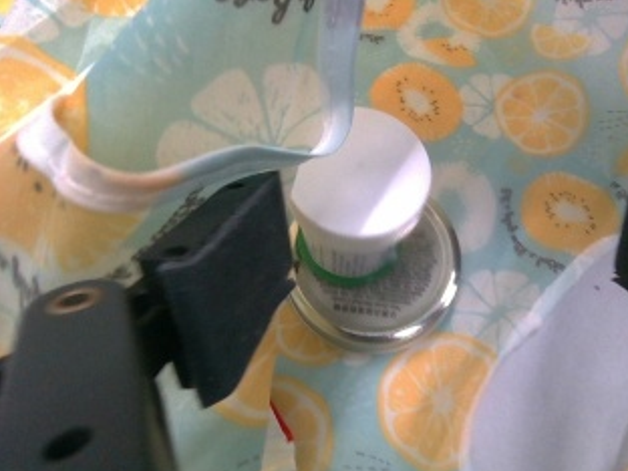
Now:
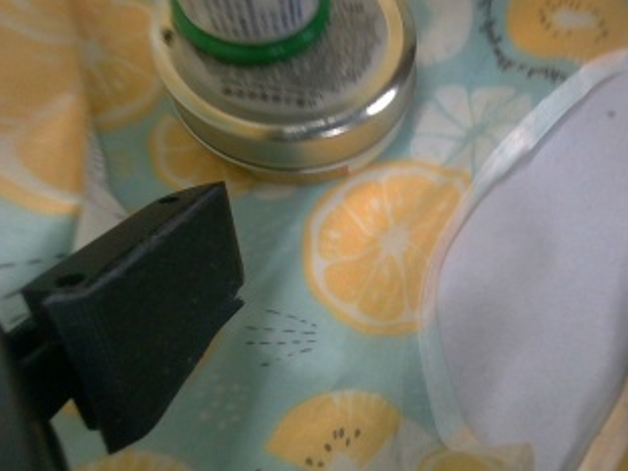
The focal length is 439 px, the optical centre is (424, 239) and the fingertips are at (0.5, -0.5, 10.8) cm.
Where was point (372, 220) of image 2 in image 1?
[426, 381]
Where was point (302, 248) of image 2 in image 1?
[378, 403]
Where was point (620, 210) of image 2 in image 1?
[602, 368]
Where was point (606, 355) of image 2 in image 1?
out of view
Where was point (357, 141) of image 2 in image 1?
[419, 331]
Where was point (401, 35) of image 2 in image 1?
[451, 253]
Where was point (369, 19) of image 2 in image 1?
[428, 244]
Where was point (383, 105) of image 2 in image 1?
[438, 309]
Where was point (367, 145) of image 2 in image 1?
[425, 330]
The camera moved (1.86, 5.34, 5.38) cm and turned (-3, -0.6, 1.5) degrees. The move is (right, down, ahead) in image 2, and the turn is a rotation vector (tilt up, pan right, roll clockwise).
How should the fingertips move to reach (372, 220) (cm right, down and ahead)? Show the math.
In image 1: (426, 381)
Lens distortion: small
Without the rotation = (426, 381) rotated by (3, 0.6, -1.5) degrees = (434, 356)
Shift in y = 356 − 220 = 136 px
Pixels from centre = 356 − 239 = 117 px
Depth = (focal length × move down − pixels from centre × move ahead) ÷ shift = (439 × 5.34 − 117 × 5.38) ÷ 136 = (2344.26 − 629.46) ÷ 136 = 1714.8 ÷ 136 = 12.6 cm
Right of the camera = (x − centre x) × depth ÷ focal length = (372 − 424) × 12.6 ÷ 439 = -1.5 cm
Down from the camera = (y − centre y) × depth ÷ focal length = (220 − 239) × 12.6 ÷ 439 = -0.5 cm
Offset = (right, down, depth) − fingertips = (-1.5, -0.5, 12.6) − (0.5, -0.5, 10.8) = (-2.0, 0.0, 1.8) cm
If I closed now, would that point be between the fingertips? no
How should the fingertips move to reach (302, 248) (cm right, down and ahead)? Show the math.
In image 1: (378, 403)
Lens distortion: small
Without the rotation = (378, 403) rotated by (3, 0.6, -1.5) degrees = (387, 378)
Shift in y = 378 − 248 = 130 px
Pixels from centre = 378 − 239 = 139 px
Depth = (focal length × move down − pixels from centre × move ahead) ÷ shift = (439 × 5.34 − 139 × 5.38) ÷ 130 = (2344.26 − 747.82) ÷ 130 = 1596.44 ÷ 130 = 12.3 cm
Right of the camera = (x − centre x) × depth ÷ focal length = (302 − 424) × 12.3 ÷ 439 = -3.4 cm
Down from the camera = (y − centre y) × depth ÷ focal length = (248 − 239) × 12.3 ÷ 439 = 0.3 cm
Offset = (right, down, depth) − fingertips = (-3.4, 0.3, 12.3) − (0.5, -0.5, 10.8) = (-3.9, 0.8, 1.5) cm
If I closed now, would that point be between the fingertips? maybe
